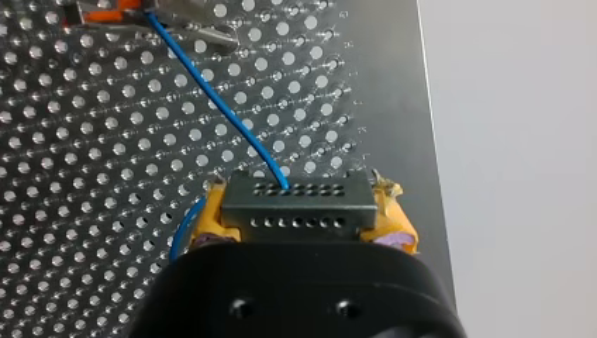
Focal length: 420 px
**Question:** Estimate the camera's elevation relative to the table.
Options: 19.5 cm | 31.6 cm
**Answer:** 31.6 cm

